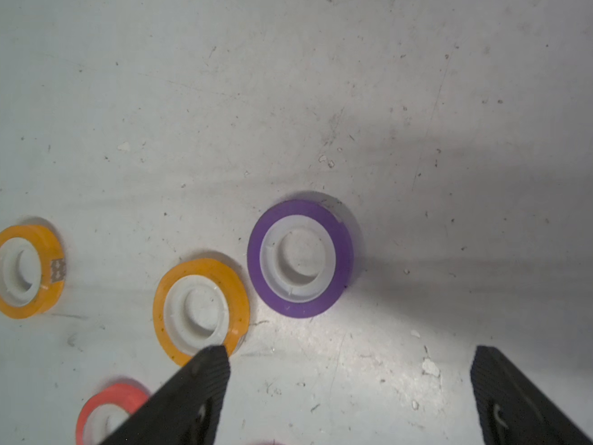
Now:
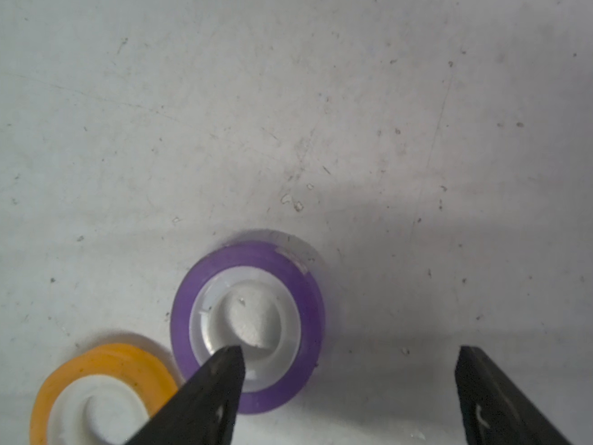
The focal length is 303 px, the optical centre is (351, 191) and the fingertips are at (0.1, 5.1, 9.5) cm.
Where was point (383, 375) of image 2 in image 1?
[391, 291]
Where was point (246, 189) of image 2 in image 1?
[294, 151]
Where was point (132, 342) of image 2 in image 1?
[216, 257]
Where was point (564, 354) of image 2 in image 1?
[531, 278]
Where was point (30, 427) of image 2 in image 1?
[152, 308]
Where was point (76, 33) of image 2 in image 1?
[182, 44]
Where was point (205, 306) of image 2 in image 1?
[270, 243]
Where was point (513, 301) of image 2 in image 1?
[490, 237]
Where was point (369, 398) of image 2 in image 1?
[379, 304]
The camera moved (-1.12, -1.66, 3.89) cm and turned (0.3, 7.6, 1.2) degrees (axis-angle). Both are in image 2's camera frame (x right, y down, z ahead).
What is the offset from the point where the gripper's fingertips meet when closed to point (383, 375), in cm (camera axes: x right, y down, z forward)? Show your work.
Same point in image 1: (391, 291)
Lens distortion: small
Without the rotation = (391, 291) rotated by (-0.3, -7.6, -1.2) degrees = (353, 291)
Shift in y = 291 - 375 = -84 px
Pixels from centre = 291 - 191 = 100 px
Depth = (focal length * move down - pixels from centre * move ahead) / shift = (303 * (-1.66) - 100 * 3.89) / (-84) = (-502.98 - 389) / (-84) = -891.98 / (-84) = 10.6 cm
Right of the camera ~ 1.1 cm
Down from the camera ~ 6.0 cm
From the fingertips = (right, down, depth) - fingertips = (1.1, 6.0, 10.6) - (0.1, 5.1, 9.5) = (1.0, 0.9, 1.1) cm
Between the fingers? maybe
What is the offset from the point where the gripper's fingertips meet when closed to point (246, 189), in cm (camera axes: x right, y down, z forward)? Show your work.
Same point in image 1: (294, 151)
Lens distortion: small, but non-square pixels can throw off triangulation
Depth ~ 11.1 cm
Right of the camera = (x - centre x) * depth / focal length = (246 - 351) * 11.1 / 303 = -3.8 cm
Down from the camera = (y - centre y) * depth / focal length = (189 - 191) * 11.1 / 303 = -0.1 cm
From the fingertips = (right, down, depth) - fingertips = (-3.8, -0.1, 11.1) - (0.1, 5.1, 9.5) = (-3.9, -5.2, 1.6) cm
Between the fingers? no
